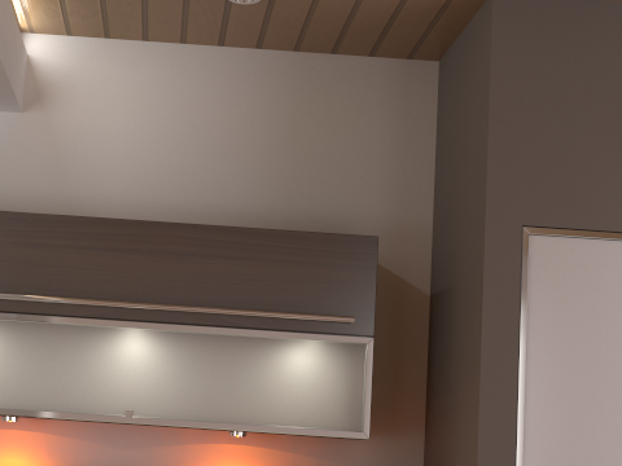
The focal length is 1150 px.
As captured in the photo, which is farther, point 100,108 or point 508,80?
point 100,108

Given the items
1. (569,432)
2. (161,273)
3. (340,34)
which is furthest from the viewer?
(340,34)

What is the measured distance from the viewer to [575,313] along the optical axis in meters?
3.19

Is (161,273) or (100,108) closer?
(161,273)

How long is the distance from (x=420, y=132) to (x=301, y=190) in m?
0.44

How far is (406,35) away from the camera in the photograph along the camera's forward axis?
144 inches

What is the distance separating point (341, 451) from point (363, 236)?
707mm

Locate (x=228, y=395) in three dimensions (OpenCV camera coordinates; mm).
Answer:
(-237, 471, 3306)

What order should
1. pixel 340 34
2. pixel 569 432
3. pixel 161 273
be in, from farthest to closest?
pixel 340 34 → pixel 161 273 → pixel 569 432

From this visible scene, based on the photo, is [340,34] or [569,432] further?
[340,34]

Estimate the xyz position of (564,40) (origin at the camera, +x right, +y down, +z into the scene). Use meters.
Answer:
(0.69, -0.53, 3.31)

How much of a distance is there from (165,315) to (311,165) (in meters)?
0.78

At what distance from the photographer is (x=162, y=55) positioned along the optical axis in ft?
12.4

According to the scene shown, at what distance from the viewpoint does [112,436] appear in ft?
11.6

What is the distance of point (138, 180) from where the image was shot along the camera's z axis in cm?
369

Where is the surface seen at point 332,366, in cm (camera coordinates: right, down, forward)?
(6, 39, 336)

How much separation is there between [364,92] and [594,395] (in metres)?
1.26

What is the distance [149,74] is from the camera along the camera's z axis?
12.3 feet

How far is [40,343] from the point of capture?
10.7 feet

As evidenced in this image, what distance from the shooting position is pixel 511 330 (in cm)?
315

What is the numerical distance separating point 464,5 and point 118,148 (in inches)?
45.5

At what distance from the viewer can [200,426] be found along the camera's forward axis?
10.7 ft

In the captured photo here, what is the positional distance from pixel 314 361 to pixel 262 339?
0.54 feet
